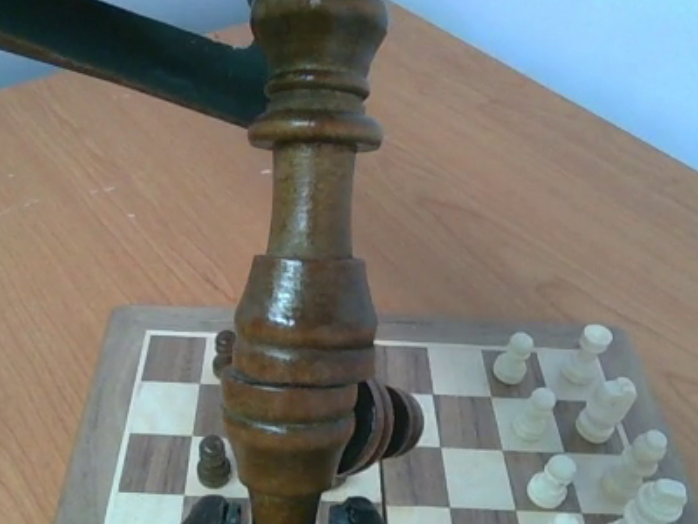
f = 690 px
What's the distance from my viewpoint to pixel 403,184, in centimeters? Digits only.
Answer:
51.9
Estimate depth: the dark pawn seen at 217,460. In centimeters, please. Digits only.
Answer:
28.5
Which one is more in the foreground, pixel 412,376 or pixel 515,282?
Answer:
pixel 412,376
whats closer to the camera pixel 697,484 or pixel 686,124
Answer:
pixel 697,484
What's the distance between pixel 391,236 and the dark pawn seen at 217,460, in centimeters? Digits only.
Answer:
23.0
